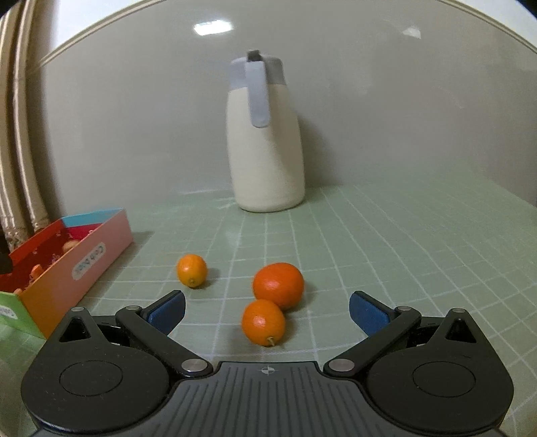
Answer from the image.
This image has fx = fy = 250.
Comparing how far the box at (84,259) and the grey lid at (275,71) are from the camera, the farther is the grey lid.
The estimated width of the small orange at (192,270) is 3.2 centimeters.
From the larger orange at (278,285) to the grey lid at (275,71) it is 33.1 centimeters.
Comparing how far the small orange at (192,270) and the larger orange at (278,285) are from the camera, the farther is the small orange.
